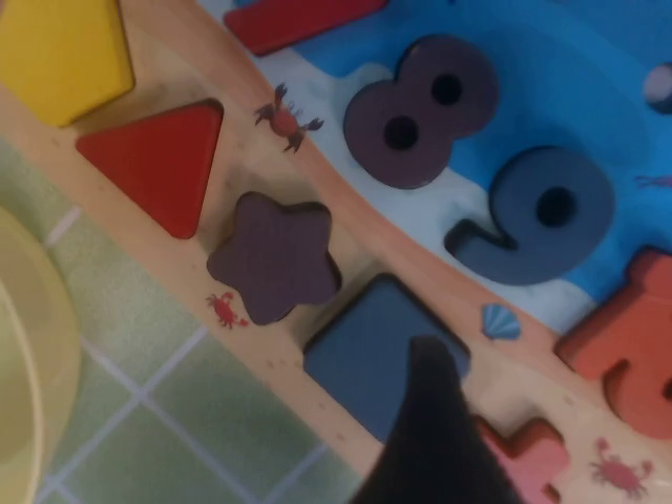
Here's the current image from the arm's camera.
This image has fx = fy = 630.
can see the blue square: 1
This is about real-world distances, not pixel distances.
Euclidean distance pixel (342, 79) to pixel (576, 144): 6 cm
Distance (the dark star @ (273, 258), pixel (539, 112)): 8 cm
